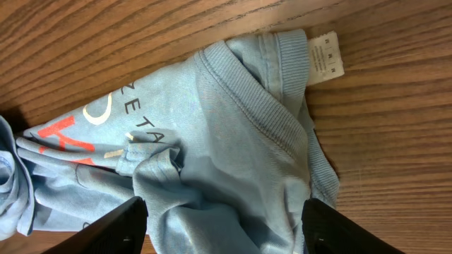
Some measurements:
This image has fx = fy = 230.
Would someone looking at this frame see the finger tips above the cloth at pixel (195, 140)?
no
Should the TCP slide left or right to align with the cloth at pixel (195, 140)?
left
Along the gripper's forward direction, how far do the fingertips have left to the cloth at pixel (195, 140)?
7 cm
